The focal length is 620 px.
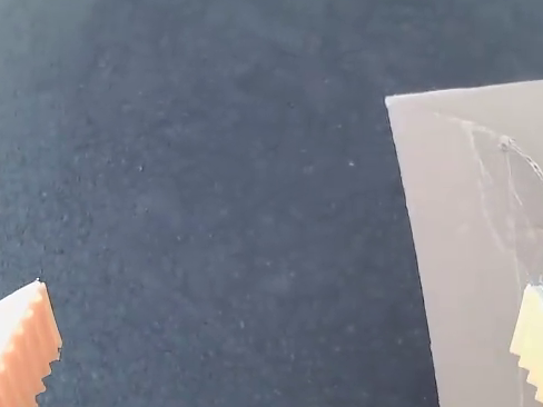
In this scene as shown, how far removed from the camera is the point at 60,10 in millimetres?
401

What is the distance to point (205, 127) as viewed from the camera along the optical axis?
0.352 meters

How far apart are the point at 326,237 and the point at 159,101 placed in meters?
0.130

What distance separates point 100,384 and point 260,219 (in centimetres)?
12.1

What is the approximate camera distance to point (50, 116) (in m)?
0.354

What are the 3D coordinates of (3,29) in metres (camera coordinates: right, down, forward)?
(-0.197, -0.127, 0.393)

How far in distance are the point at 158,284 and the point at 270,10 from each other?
204 mm

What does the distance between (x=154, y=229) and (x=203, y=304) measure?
1.94 inches

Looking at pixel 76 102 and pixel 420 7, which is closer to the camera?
pixel 76 102

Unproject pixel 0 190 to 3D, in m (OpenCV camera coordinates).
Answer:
(-0.159, -0.007, 0.328)

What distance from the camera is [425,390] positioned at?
28.0 cm

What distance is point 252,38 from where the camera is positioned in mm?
387

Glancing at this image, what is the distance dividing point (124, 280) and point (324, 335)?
10.5 centimetres

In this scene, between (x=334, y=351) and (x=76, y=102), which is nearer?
(x=334, y=351)

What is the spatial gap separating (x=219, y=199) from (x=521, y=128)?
17.5 cm

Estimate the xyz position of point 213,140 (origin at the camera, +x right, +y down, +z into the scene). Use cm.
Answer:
(-3.3, -3.6, 34.7)

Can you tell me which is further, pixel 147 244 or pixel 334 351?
pixel 147 244

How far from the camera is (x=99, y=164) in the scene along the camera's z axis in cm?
33.8

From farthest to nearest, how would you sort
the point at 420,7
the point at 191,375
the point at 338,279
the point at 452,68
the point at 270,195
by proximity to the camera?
the point at 420,7 > the point at 452,68 > the point at 270,195 > the point at 338,279 > the point at 191,375

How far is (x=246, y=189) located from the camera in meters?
0.332

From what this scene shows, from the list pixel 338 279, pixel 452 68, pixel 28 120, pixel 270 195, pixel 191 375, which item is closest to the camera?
pixel 191 375

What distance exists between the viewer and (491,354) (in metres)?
0.183

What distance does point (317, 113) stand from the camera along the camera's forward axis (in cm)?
35.8
